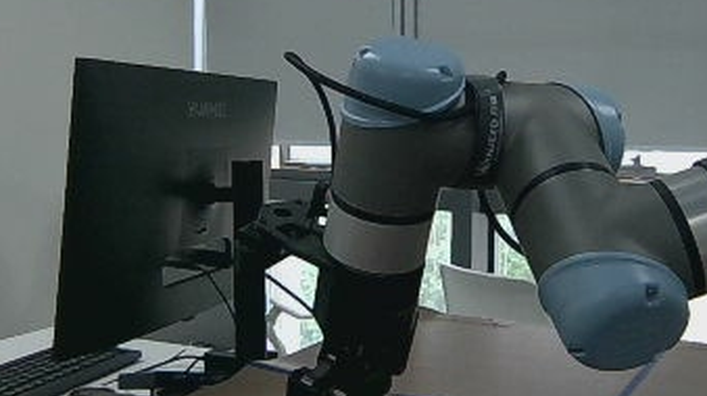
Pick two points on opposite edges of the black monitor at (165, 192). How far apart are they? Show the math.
Actual span ≈ 31.7 cm
Edge pixels: (155, 333), (175, 69)
Apparent span = √((175 − 155)² + (333 − 69)²) = 265 px
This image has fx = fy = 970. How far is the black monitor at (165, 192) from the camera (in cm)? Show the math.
Distance = focal length × actual span ÷ apparent span = 970 × 31.7 ÷ 265 = 116.0 cm
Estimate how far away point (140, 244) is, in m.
1.114
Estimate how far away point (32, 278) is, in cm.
238.4
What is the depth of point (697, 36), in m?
2.486
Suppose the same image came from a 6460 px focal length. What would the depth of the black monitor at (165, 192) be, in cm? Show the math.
Distance = focal length × actual span ÷ apparent span = 6460 × 31.7 ÷ 265 = 772.8 cm
